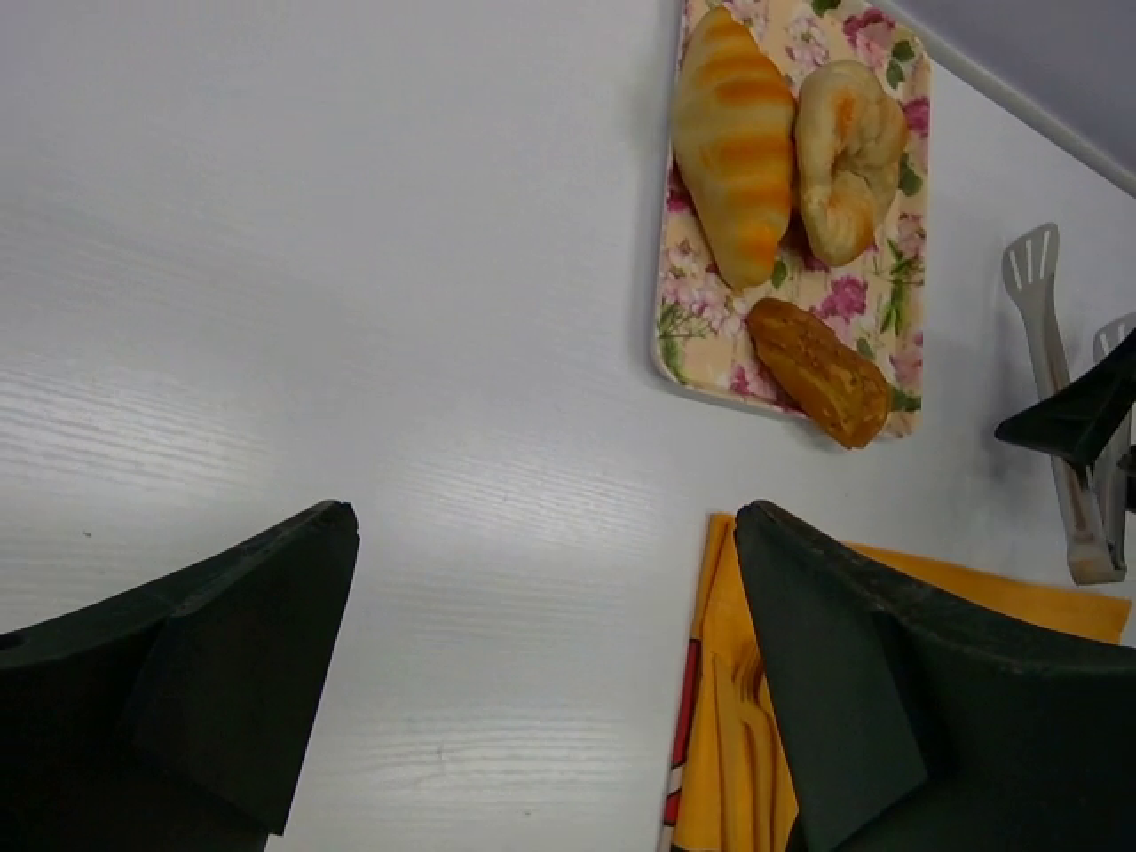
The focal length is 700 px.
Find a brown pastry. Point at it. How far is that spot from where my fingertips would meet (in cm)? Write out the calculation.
Where the fingertips would meet: pixel (545, 511), depth ≈ 14.9 cm
Brown pastry: pixel (820, 368), depth ≈ 39.1 cm
Forward = object depth - fingertip depth = 39.1 - 14.9 = 24.2 cm
Right of the fingertips ≈ 14.6 cm
Down from the fingertips ≈ -5.4 cm
Total distance = sqrt(forward^2 + right^2 + down^2) = sqrt(24.2^2 + 14.6^2 + (-5.4)^2) = 28.8 cm
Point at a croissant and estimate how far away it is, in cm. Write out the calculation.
Position in the image: (733, 139)
Edge pixels: (672, 148), (794, 151)
Apparent size = sqrt((794 - 672)^2 + (151 - 148)^2) = 122 px
Physical size ≈ 6.5 cm
Depth = focal length * physical size / apparent size = 700 * 6.5 / 122 = 37.3 cm
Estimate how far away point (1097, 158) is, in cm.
62.9
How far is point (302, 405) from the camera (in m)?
0.295
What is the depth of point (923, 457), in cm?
47.5
